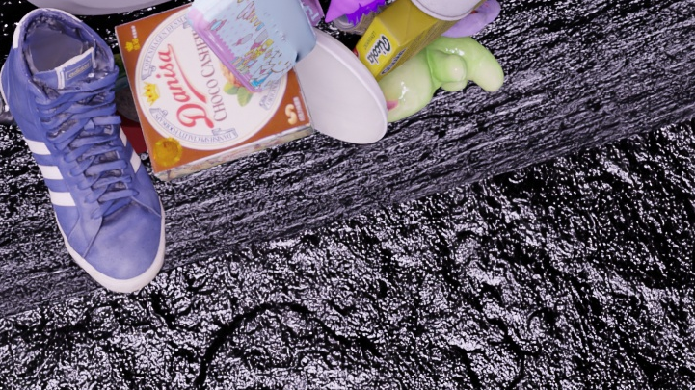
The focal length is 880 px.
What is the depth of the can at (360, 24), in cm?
92.8
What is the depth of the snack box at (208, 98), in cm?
79.3
